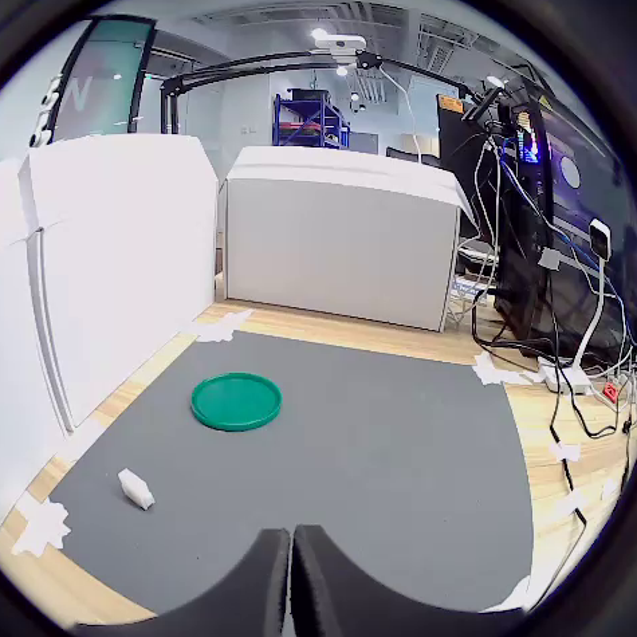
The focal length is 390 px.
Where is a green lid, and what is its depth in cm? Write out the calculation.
Location: (235, 400)
Endpoints: (191, 401), (282, 401)
Span in the image = 282 − 191 = 91 px
True span ≈ 8.7 cm
Distance from the camera = focal length × true span ÷ span in the image = 390 × 8.7 ÷ 91 = 37.3 cm
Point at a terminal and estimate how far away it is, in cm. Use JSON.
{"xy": [136, 490], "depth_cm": 22.2}
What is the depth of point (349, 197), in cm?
47.3
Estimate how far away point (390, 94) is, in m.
4.235
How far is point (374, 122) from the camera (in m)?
4.543
